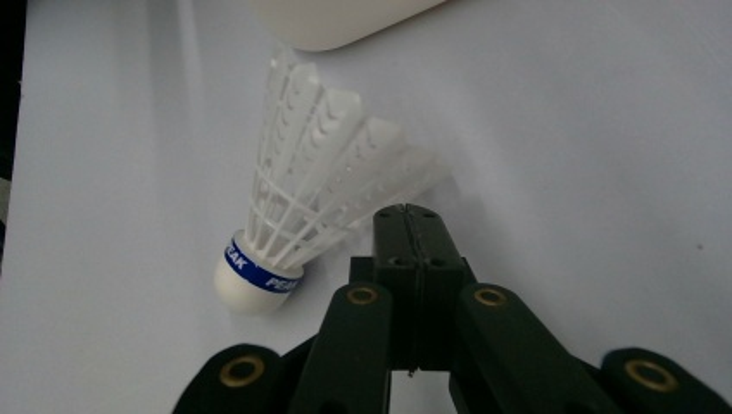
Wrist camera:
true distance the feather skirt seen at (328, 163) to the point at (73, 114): 193 millimeters
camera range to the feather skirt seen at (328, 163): 96 millimeters
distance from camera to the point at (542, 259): 115 millimeters
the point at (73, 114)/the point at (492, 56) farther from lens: the point at (73, 114)
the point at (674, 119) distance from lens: 121 millimeters
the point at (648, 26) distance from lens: 135 millimeters
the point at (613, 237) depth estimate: 113 millimeters
